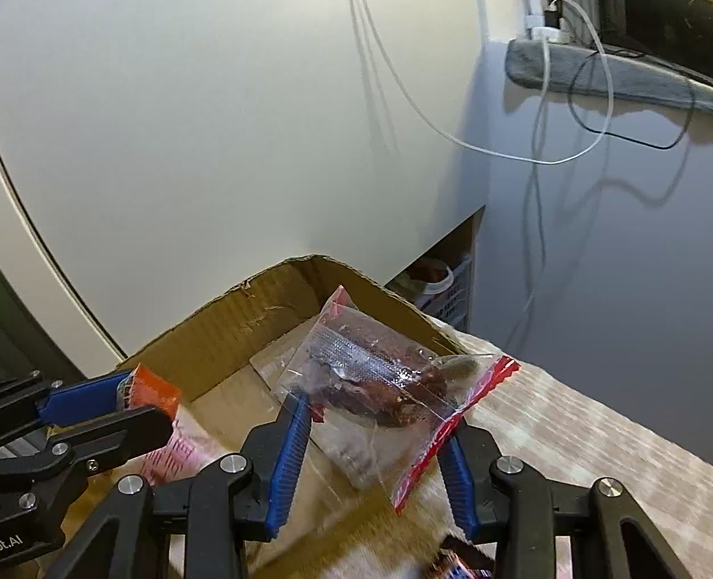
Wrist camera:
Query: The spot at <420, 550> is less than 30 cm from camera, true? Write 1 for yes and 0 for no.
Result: 1
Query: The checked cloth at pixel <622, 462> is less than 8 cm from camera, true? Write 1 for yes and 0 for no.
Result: 0
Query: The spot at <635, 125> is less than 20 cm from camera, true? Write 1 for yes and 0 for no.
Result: 0
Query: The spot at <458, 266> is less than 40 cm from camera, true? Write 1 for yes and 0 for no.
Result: 0
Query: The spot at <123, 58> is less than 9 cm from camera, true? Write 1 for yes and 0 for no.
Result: 0
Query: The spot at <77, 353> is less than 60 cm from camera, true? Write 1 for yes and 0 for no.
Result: 1
